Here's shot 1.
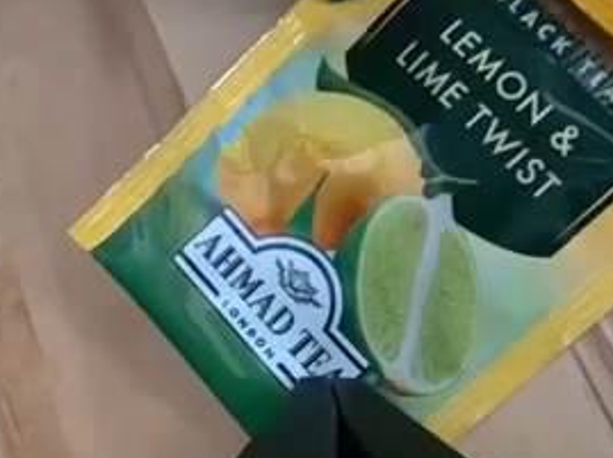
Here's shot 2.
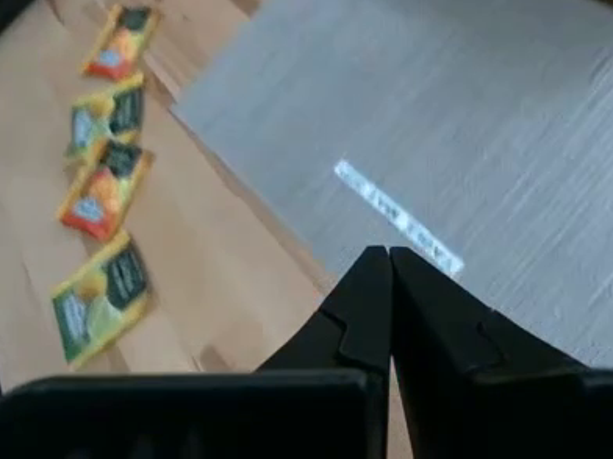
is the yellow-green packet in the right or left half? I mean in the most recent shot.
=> left
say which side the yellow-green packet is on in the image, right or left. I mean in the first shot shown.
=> right
